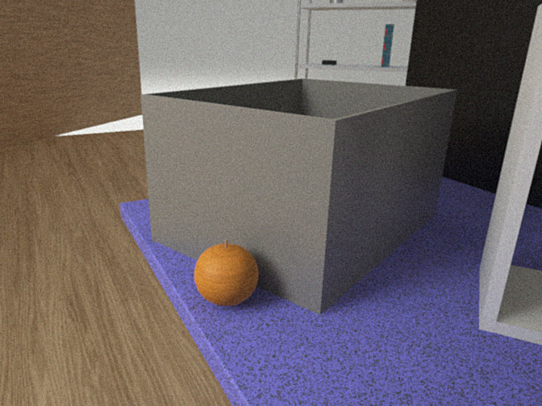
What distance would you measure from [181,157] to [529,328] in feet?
1.45

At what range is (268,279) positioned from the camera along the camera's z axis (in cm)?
52.8

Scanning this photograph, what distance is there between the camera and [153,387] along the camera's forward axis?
129.3 centimetres

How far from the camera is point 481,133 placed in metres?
0.92

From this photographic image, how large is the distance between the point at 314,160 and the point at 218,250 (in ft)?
0.49

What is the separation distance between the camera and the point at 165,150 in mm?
581

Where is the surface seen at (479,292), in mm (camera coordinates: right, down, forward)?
(258, 112, 548)

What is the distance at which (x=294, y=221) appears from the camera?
479 mm

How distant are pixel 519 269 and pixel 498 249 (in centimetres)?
17.1

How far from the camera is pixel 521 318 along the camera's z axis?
1.564 ft

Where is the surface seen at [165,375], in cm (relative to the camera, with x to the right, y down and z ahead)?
(-33.0, 54.1, 133.9)

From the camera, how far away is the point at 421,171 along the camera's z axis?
2.192ft

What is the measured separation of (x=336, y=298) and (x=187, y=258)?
217 mm

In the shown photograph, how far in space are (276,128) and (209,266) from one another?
0.546 ft

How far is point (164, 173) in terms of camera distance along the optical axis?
1.959 ft

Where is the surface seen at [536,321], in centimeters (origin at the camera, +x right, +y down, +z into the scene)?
(28.3, 12.6, 47.4)

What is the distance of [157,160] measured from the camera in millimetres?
598

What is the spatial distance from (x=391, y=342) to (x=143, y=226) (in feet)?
1.42
